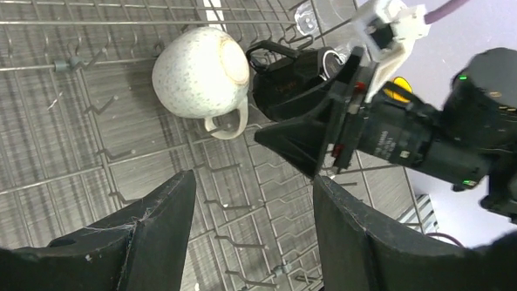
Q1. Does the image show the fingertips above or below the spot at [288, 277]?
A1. above

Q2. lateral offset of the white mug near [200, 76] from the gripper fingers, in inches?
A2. left by 2.1 in

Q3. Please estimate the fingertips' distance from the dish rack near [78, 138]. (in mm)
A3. around 288 mm

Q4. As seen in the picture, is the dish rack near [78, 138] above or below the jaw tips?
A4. above

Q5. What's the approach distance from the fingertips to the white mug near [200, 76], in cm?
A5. around 17.8 cm

